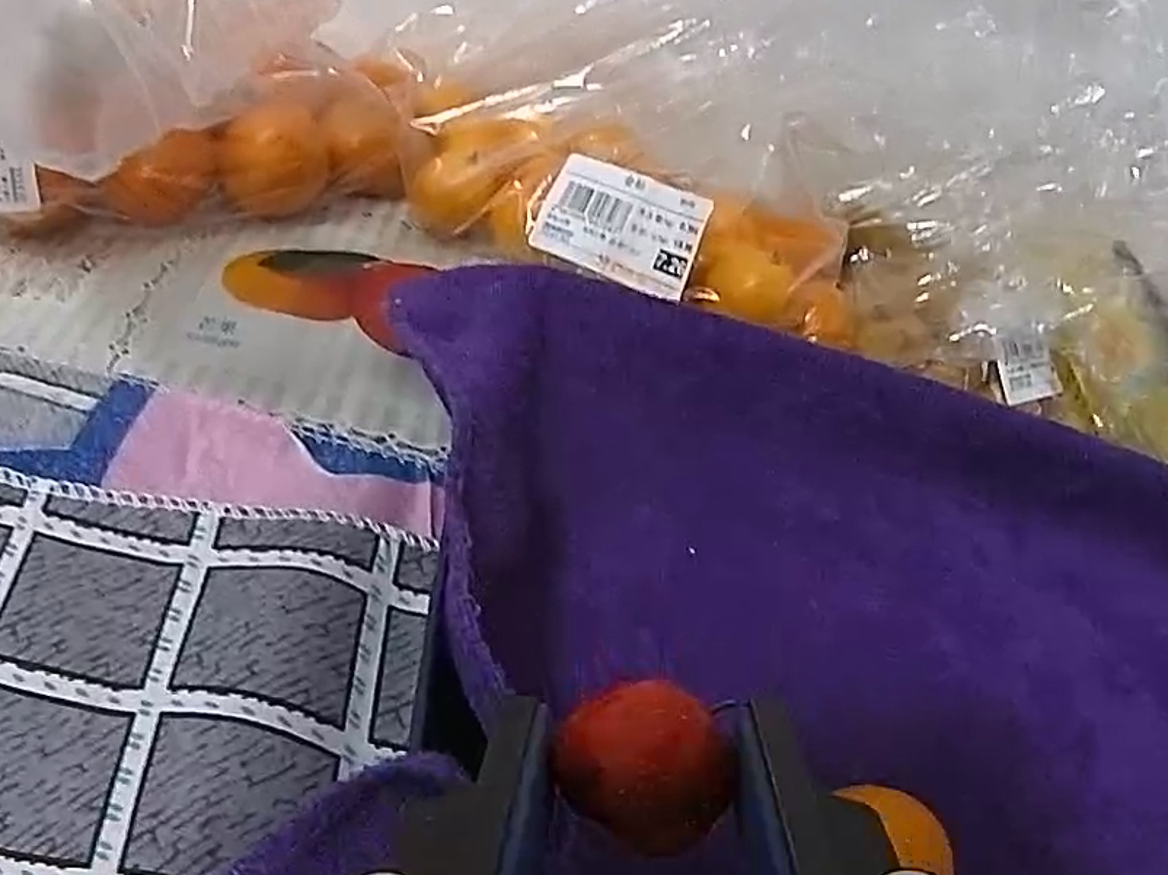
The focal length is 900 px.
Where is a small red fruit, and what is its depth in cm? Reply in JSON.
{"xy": [642, 757], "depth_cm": 11.0}
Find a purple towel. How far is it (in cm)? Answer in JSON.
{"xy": [1007, 619], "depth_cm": 24.4}
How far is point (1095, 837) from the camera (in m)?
0.195
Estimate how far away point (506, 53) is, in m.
0.283
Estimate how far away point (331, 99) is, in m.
0.291
